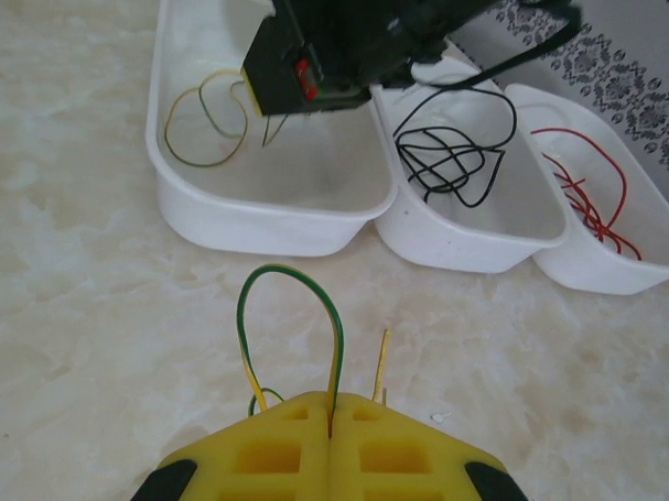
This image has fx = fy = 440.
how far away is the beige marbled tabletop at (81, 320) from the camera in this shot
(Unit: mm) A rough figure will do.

Approx. 233 millimetres.

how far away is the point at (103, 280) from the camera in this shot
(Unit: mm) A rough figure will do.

Approx. 250 millimetres.

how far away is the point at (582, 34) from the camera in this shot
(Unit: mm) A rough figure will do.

Approx. 611 millimetres.

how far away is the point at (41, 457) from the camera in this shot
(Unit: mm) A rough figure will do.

Approx. 192 millimetres.

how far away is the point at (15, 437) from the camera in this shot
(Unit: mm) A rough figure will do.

Approx. 192 millimetres.

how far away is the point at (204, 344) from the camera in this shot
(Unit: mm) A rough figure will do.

Approx. 251 millimetres.

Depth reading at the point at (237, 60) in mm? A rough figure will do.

Approx. 409 millimetres.

